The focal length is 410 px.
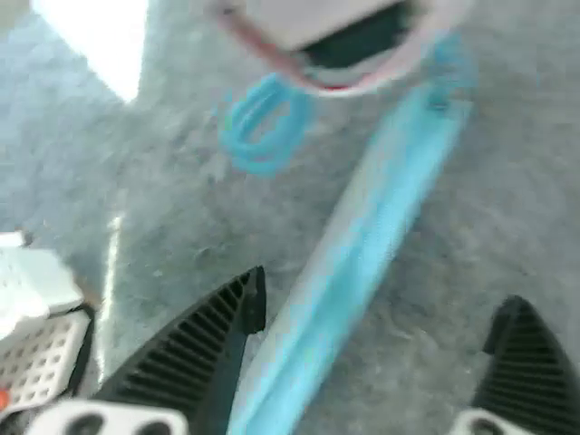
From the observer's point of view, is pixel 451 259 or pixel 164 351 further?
pixel 451 259

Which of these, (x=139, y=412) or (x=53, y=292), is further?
(x=53, y=292)

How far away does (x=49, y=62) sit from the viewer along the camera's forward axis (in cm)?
29.3

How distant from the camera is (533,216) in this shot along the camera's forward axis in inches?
11.66

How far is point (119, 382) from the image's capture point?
0.273 ft

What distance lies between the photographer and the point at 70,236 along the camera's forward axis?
0.916ft

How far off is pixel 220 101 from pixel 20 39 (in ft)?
0.500

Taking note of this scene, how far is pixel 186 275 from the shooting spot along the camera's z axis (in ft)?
0.921

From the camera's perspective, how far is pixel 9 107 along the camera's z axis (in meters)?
0.288

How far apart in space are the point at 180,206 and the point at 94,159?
2.68 inches

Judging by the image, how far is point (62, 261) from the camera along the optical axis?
277 mm

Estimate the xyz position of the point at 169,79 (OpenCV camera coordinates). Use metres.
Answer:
(-0.093, -0.100, 0.295)

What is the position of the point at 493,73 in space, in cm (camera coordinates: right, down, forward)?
(14.7, -10.9, 30.9)

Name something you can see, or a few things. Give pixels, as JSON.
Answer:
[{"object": "pouch", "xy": [363, 263]}]

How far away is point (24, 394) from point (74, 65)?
0.222 meters

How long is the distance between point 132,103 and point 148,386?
0.253m

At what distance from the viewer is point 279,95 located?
29.6 cm
